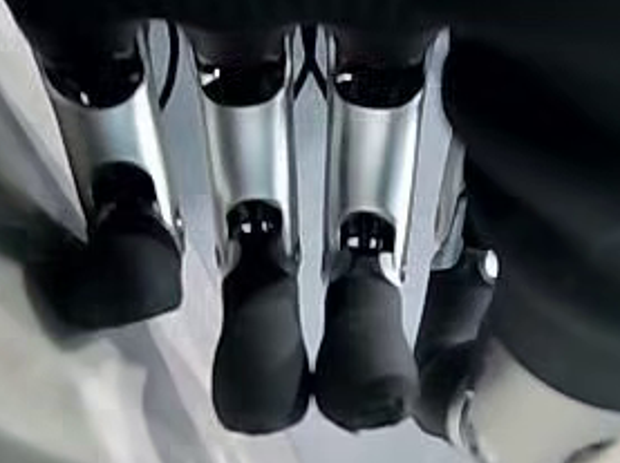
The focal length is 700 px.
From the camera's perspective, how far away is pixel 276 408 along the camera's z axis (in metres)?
0.113

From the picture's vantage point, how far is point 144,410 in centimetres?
11.9

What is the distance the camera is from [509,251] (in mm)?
73

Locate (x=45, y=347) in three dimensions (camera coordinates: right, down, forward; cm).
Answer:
(-3.7, 1.6, 9.6)

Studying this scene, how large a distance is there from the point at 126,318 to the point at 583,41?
8.2cm

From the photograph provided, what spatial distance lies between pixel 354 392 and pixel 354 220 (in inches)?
1.39

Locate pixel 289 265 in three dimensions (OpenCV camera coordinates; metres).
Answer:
(-0.004, 0.007, 0.134)

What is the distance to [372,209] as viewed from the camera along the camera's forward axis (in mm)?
130

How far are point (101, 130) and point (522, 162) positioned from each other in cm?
7.3

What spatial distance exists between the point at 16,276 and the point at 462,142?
0.067 metres

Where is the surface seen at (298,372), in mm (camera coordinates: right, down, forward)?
(-2, 24, 118)

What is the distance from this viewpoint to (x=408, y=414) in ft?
0.372

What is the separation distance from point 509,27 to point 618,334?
0.110ft

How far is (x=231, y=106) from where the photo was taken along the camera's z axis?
4.75 inches

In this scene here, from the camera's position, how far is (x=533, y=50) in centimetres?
5.7

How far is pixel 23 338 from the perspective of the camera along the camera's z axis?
0.300 feet

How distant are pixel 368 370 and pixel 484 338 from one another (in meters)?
0.025

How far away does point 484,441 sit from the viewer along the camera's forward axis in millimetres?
101
